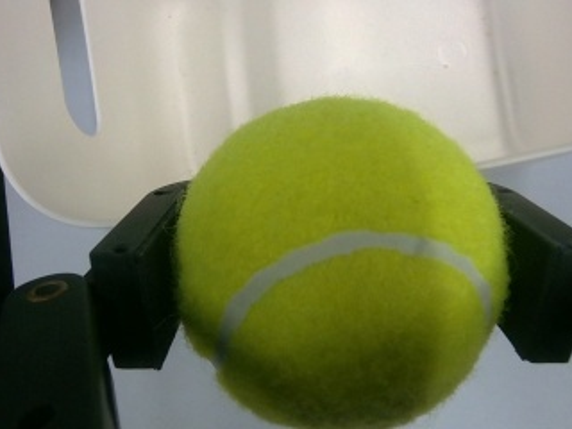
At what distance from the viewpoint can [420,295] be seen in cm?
6.3

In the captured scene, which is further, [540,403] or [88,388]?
[540,403]

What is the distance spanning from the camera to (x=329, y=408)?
0.07 metres

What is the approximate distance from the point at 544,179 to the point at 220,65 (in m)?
0.23

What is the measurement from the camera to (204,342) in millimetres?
74

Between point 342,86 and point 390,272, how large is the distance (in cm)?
22.2

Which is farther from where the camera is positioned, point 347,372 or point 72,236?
point 72,236

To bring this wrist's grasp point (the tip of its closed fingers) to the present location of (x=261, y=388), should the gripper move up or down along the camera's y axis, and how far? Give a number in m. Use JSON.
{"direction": "down", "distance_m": 0.025}

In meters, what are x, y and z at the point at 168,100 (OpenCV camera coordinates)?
(-0.078, -0.077, 0.264)

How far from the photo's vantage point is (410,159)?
69 millimetres

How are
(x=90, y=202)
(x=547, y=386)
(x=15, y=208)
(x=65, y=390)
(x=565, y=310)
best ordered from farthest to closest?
(x=15, y=208)
(x=547, y=386)
(x=90, y=202)
(x=565, y=310)
(x=65, y=390)

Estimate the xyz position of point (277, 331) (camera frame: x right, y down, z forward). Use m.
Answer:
(-0.001, 0.020, 0.065)

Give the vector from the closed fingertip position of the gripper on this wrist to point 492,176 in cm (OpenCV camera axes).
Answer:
(12.6, -3.2, 14.3)

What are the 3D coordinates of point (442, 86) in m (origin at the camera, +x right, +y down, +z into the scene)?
(0.105, -0.086, 0.255)

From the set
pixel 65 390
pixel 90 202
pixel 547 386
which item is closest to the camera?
pixel 65 390

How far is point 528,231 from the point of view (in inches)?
3.07

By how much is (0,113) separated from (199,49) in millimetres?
168

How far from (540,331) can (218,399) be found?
0.24 metres

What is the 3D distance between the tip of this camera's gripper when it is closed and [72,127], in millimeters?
122

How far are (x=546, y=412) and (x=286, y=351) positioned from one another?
26.9 cm

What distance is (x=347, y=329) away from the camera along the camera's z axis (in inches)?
2.48

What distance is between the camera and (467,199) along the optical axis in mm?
70

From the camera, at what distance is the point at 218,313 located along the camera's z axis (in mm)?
70

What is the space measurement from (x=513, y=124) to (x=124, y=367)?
26.6 cm

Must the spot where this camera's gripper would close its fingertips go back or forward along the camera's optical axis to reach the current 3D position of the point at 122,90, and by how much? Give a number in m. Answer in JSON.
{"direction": "forward", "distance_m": 0.105}

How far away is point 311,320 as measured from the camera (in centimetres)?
6.4

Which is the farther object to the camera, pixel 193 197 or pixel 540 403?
pixel 540 403
